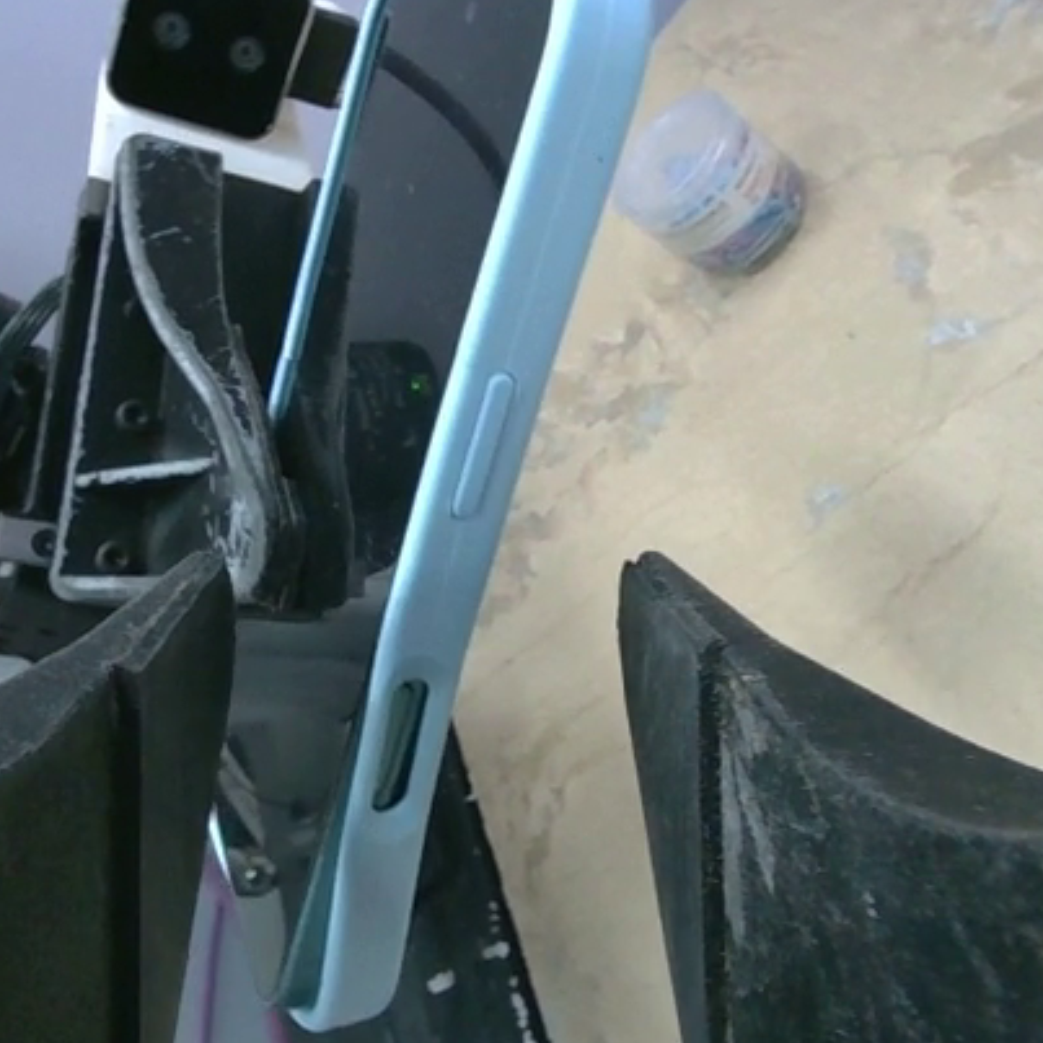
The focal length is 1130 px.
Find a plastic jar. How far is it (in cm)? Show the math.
Position in the image: (710, 185)
Edge pixels: (662, 243), (759, 135)
Span in pixels = sqrt((759 - 662)^2 + (243 - 135)^2) = 145 px
Actual span ≈ 5.4 cm
Distance = focal length * actual span / span in pixels = 1130 * 5.4 / 145 = 42.1 cm
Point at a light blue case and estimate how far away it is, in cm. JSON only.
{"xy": [350, 935], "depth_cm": 14.1}
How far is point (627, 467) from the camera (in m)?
0.468
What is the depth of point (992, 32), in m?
0.412
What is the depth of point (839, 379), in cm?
39.4
